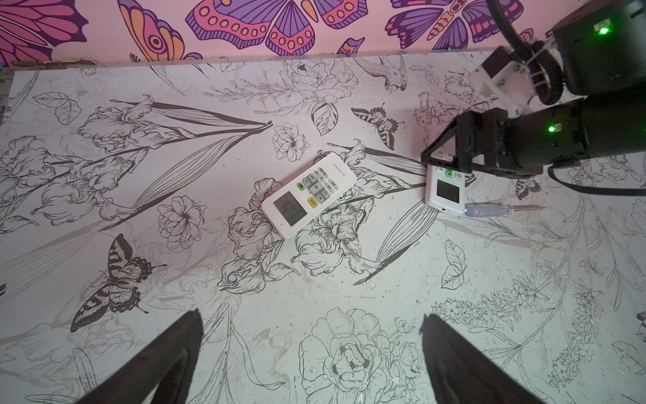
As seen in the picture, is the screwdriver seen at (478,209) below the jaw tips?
No.
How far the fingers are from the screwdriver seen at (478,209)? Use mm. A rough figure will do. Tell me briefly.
About 350 millimetres straight-line.
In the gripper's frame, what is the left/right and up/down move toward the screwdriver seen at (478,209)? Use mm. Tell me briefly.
It's 254 millimetres right and 77 millimetres down.
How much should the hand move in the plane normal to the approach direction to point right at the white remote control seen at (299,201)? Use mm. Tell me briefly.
You'd move 10 millimetres left and 47 millimetres down.
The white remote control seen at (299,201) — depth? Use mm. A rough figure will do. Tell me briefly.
Close to 291 millimetres.
